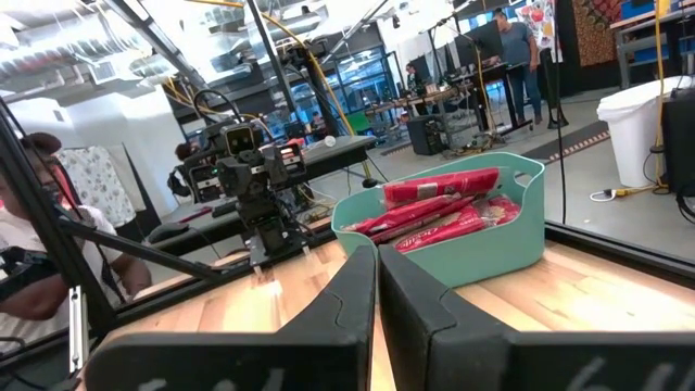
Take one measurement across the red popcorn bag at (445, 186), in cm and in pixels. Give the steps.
Actual size ≈ 16.0 cm
Edges: (385, 197), (497, 177)
Size in pixels = sqrt((497 - 385)^2 + (197 - 177)^2) = 114 px
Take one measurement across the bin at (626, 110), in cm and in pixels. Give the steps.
Actual size ≈ 56.3 cm
Edges: (624, 184), (628, 89)
Size in pixels = sqrt((628 - 624)^2 + (184 - 89)^2) = 95 px
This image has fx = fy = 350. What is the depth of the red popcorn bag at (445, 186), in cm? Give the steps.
Depth = focal length * actual size / size in pixels = 350 * 16.0 / 114 = 49.1 cm
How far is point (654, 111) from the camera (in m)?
1.845
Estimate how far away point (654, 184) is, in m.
1.979
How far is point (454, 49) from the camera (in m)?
3.960
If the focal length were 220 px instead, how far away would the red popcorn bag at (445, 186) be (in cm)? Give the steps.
Depth = focal length * actual size / size in pixels = 220 * 16.0 / 114 = 30.9 cm
